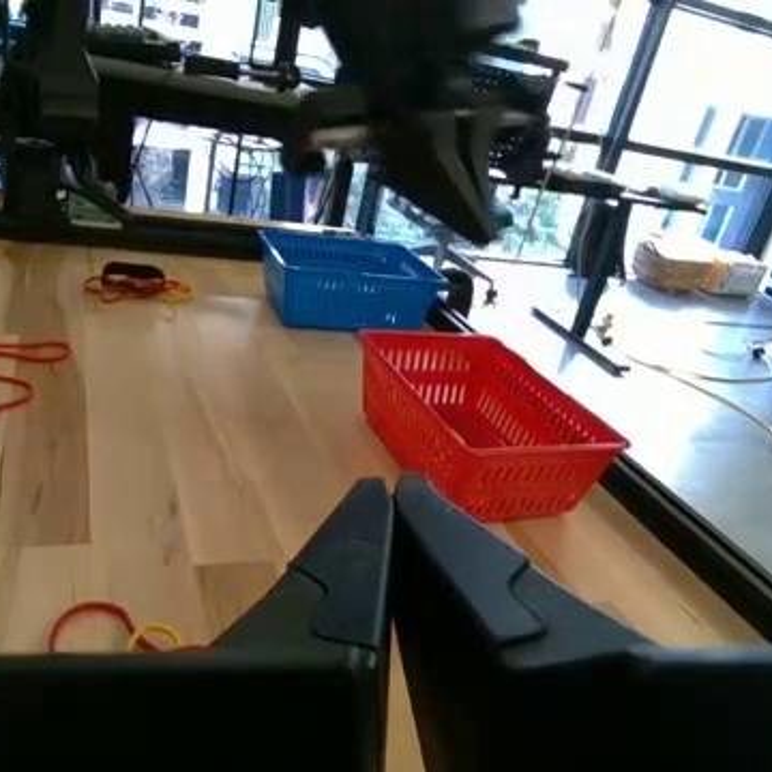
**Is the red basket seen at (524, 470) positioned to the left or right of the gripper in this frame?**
I'm going with right.

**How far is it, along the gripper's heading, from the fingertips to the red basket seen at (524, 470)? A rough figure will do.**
23 cm more.

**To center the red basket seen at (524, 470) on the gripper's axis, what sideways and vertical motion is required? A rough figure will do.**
You'd move 9 cm to the right and 11 cm down.

